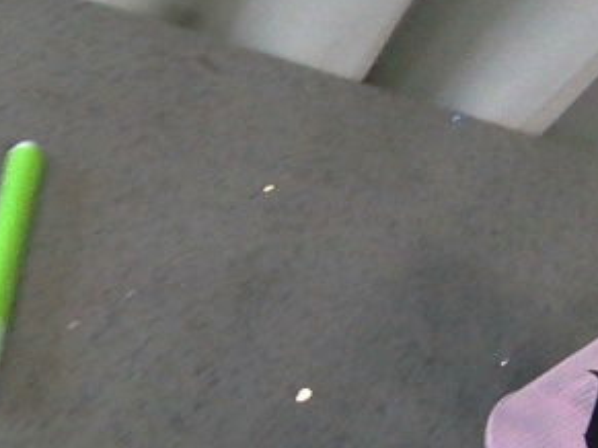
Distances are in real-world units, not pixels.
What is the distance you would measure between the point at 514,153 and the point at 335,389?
0.838 ft

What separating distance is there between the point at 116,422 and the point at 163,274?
79 mm

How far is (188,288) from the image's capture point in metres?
0.37

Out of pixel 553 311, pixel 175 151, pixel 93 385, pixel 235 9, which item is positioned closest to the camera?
pixel 93 385

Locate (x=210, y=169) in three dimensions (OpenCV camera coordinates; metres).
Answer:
(-0.047, -0.028, 0.425)

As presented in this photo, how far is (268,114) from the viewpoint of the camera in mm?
475

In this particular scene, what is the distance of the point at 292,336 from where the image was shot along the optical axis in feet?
1.24

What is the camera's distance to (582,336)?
0.47m

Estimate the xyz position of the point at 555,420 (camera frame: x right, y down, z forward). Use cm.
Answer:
(10.5, 8.2, 35.7)

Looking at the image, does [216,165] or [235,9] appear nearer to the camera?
[216,165]

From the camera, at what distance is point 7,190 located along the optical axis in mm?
346

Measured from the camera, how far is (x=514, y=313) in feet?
1.50

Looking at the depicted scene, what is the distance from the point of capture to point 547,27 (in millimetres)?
517

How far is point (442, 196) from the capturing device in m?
0.50

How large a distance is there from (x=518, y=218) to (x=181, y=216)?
0.724ft

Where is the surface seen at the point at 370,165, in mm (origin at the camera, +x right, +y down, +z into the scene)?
(40, -34, 487)

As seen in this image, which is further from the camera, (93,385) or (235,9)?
(235,9)

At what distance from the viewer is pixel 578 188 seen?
0.56 m

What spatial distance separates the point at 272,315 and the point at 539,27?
0.866ft

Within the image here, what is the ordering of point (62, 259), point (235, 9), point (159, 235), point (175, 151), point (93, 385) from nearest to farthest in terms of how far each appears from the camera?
point (93, 385), point (62, 259), point (159, 235), point (175, 151), point (235, 9)

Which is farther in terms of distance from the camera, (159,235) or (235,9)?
(235,9)

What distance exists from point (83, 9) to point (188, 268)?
18.6cm

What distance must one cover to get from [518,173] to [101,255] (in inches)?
11.64
